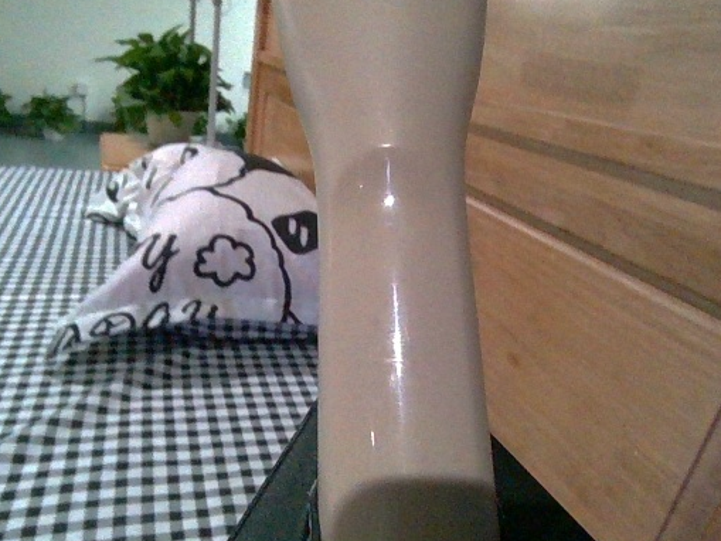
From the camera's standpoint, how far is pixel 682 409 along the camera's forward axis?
358 mm

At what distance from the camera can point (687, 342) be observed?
0.359m

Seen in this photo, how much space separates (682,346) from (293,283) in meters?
0.424

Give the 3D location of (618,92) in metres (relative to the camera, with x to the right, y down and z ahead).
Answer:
(0.189, -0.130, 0.423)

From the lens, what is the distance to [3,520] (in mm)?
404

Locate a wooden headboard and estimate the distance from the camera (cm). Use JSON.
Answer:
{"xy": [622, 227], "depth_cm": 41.5}

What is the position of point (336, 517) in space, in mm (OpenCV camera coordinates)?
(-3, 31, 68)

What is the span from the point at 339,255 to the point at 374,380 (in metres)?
0.021

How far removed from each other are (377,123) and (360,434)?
0.048 metres

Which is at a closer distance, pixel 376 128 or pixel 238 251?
pixel 376 128

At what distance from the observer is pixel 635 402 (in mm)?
393

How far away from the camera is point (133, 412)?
54.6 cm

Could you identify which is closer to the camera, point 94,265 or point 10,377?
point 10,377

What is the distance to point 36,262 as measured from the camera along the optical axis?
837mm

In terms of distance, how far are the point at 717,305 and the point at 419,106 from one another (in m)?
0.329

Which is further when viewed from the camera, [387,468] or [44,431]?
[44,431]

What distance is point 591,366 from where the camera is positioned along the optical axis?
0.434 metres

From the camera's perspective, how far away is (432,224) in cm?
8.3
